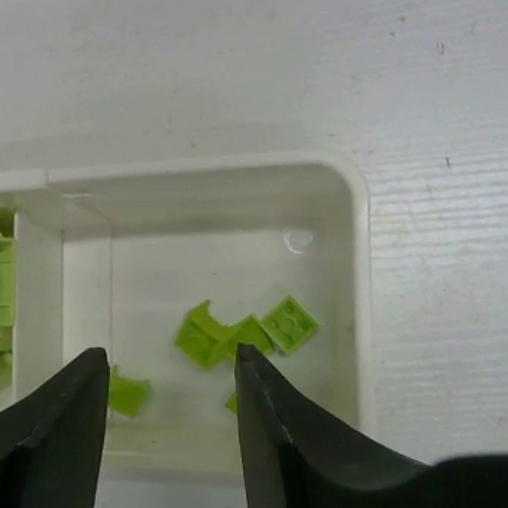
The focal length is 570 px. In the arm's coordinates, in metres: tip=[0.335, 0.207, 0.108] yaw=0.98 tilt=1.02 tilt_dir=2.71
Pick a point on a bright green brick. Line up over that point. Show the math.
Bright green brick: at (290, 324)
Where the gripper would land: (231, 357)
Offset right in the image ~ 0.025 m
Offset up in the image ~ 0.012 m
Image right, in the arm's axes = (cos(yaw), sin(yaw)) = (cos(0.98), sin(0.98)) = (0.557, 0.830)
Image up, in the arm's axes = (-sin(yaw), cos(yaw)) = (-0.830, 0.557)
Move = offset right * image right + offset up * image up = 0.025 * (0.557, 0.830) + 0.012 * (-0.830, 0.557) = (0.004, 0.027) m
Goal = tip + move = (0.335, 0.207) + (0.004, 0.027) = (0.339, 0.234) m
Length of the move = sqrt(0.004**2 + 0.027**2) = 0.027 m
Lined up to begin with (within 0.02 m)? 0.027 >= 0.02, so no
